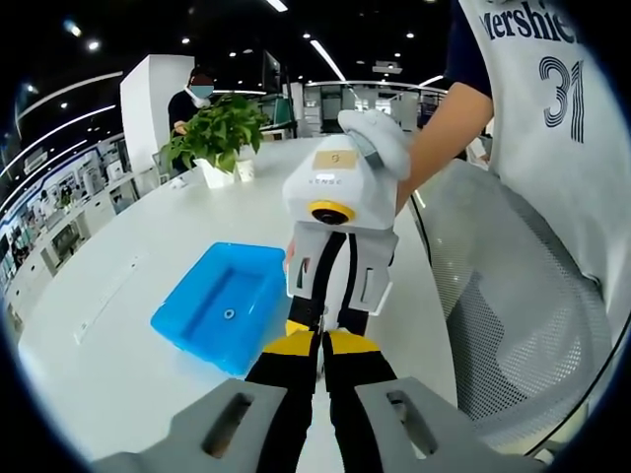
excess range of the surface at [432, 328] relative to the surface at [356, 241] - 4.5 centimetres
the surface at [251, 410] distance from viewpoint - 4.3 centimetres
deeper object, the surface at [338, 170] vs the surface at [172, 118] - the surface at [172, 118]
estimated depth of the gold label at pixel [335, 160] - 11.2 centimetres
